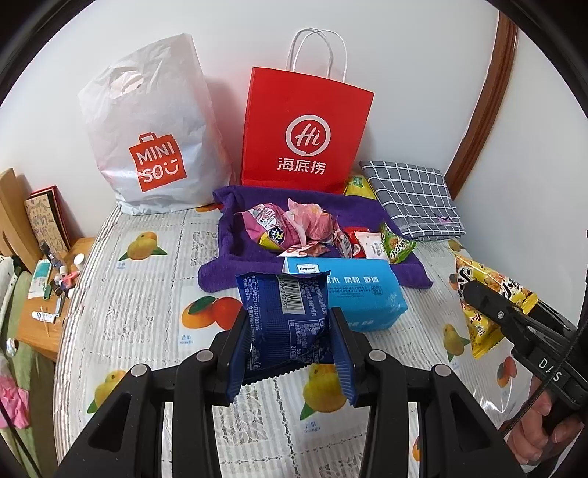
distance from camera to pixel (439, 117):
18 inches
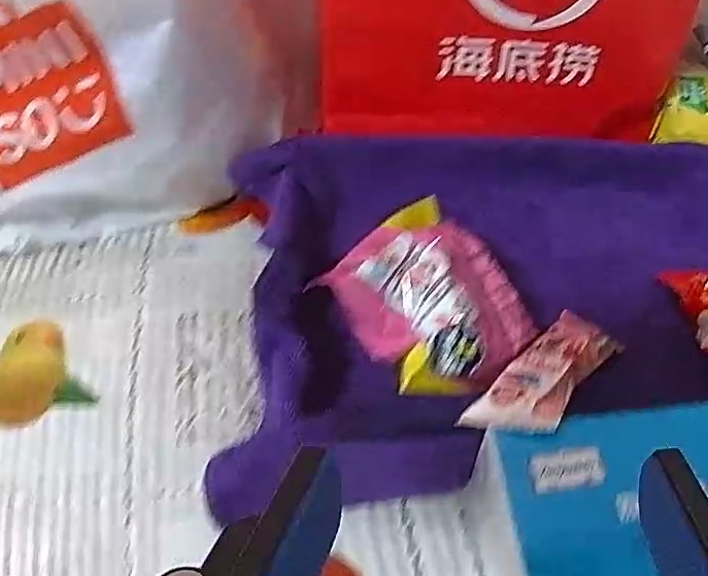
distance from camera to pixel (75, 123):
12 inches
